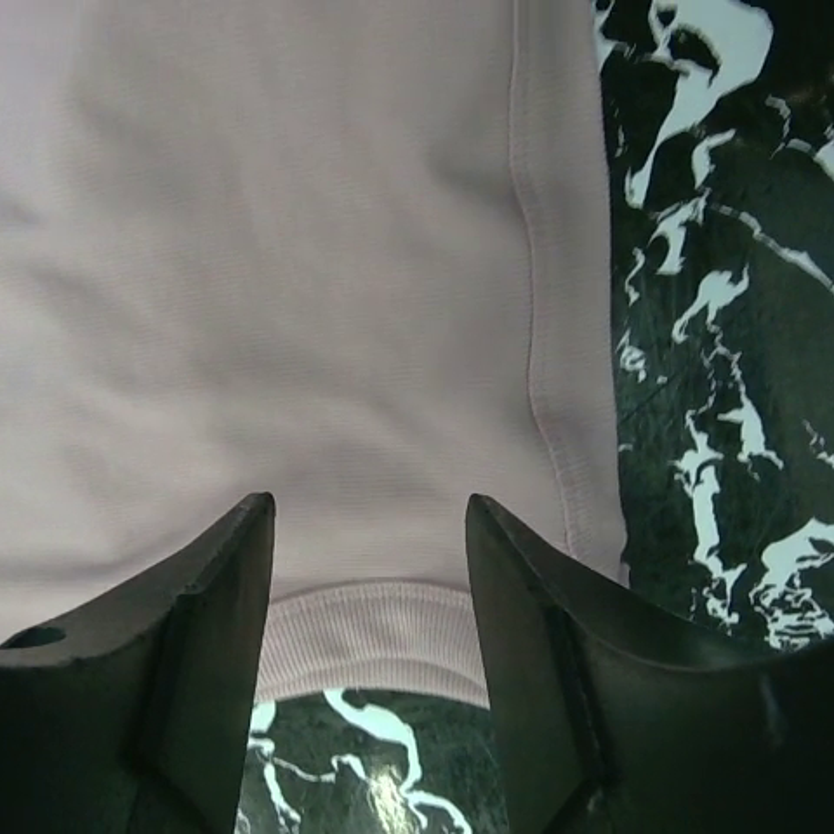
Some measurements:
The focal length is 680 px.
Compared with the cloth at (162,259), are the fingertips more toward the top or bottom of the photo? The fingertips are nearer the bottom of the photo than the cloth at (162,259).
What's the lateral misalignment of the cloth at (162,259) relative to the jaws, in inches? Around 2.3 inches to the left.
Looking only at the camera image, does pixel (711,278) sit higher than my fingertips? Yes.
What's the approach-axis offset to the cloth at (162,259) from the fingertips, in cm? Around 8.0 centimeters to go.
